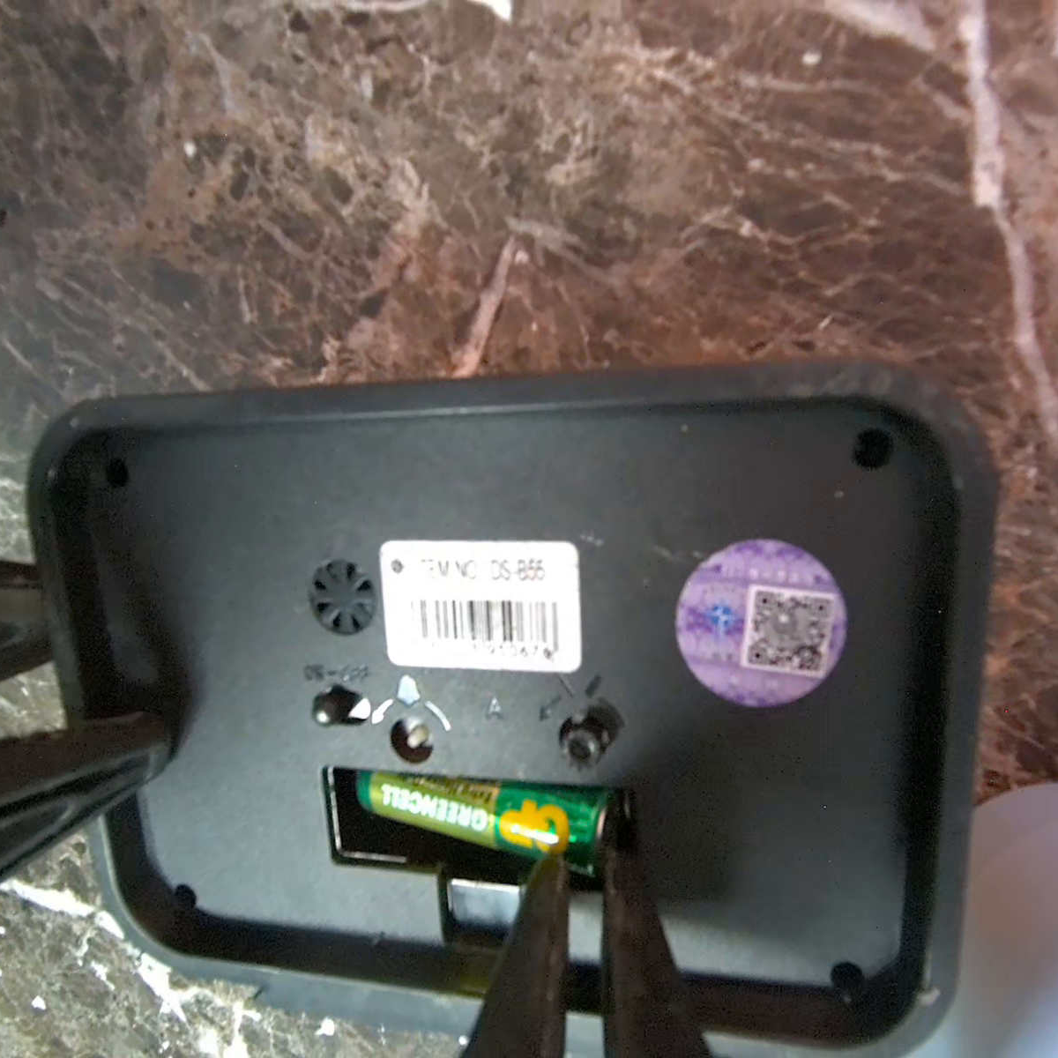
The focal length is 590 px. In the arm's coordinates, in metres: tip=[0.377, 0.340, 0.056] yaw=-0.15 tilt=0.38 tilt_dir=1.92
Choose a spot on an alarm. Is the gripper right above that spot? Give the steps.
Alarm: pixel (564, 634)
Going straight down, the gripper lands at: (583, 882)
Offset right in the picture ≈ -0.003 m
Offset up in the picture ≈ 0.038 m
Picture right, in the arm's axes = (cos(yaw), sin(yaw)) = (cos(-0.15), sin(-0.15)) = (0.989, -0.149)
Picture up, in the arm's axes = (-sin(yaw), cos(yaw)) = (0.149, 0.989)
Move = offset right × picture right + offset up × picture up = -0.003 × (0.989, -0.149) + 0.038 × (0.149, 0.989) = (0.003, 0.038) m
Target = tip + move = (0.377, 0.340) + (0.003, 0.038) = (0.380, 0.378) m
Distance to move = √(0.003² + 0.038²) = 0.038 m
Lined up (within 0.02 m)? 0.038 ≥ 0.02, so no
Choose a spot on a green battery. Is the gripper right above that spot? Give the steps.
Green battery: pixel (483, 812)
Going straight down, the gripper lands at: (583, 882)
Offset right in the picture ≈ -0.016 m
Offset up in the picture ≈ 0.009 m
Picture right, in the arm's axes = (cos(yaw), sin(yaw)) = (cos(-0.15), sin(-0.15)) = (0.989, -0.149)
Picture up, in the arm's axes = (-sin(yaw), cos(yaw)) = (0.149, 0.989)
Move = offset right × picture right + offset up × picture up = -0.016 × (0.989, -0.149) + 0.009 × (0.149, 0.989) = (-0.014, 0.011) m
Target = tip + move = (0.377, 0.340) + (-0.014, 0.011) = (0.363, 0.351) m
Distance to move = √((-0.014)² + 0.011²) = 0.018 m
Lined up (within 0.02 m)? 0.018 < 0.02, so yes
